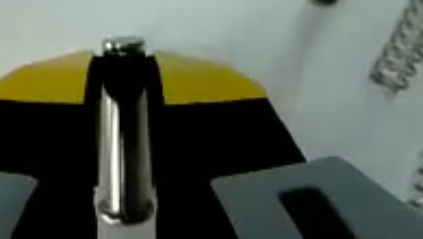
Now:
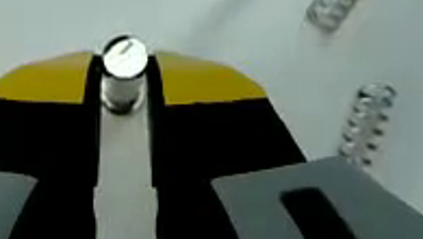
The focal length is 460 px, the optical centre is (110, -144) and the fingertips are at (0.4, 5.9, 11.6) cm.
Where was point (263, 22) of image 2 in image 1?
[321, 90]
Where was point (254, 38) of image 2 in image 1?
[309, 95]
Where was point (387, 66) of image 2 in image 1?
out of view
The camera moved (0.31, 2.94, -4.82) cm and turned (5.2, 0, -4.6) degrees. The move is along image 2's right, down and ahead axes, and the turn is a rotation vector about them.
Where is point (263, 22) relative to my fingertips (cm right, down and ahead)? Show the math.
Match in image 1: (321, 90)
Lens distortion: too large to triangulate
Estimated depth ~ 17.0 cm
Right of the camera ~ 6.2 cm
Down from the camera ~ 6.7 cm
Offset = (right, down, depth) - fingertips = (6.2, 6.7, 17.0) - (0.4, 5.9, 11.6) = (5.8, 0.8, 5.4) cm
Between the fingers? no
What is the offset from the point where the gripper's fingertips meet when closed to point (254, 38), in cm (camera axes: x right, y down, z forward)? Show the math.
Match in image 1: (309, 95)
Lens distortion: too large to triangulate
Estimated depth ~ 16.6 cm
Right of the camera ~ 5.7 cm
Down from the camera ~ 7.2 cm
Offset = (right, down, depth) - fingertips = (5.7, 7.2, 16.6) - (0.4, 5.9, 11.6) = (5.3, 1.3, 5.0) cm
Between the fingers? no
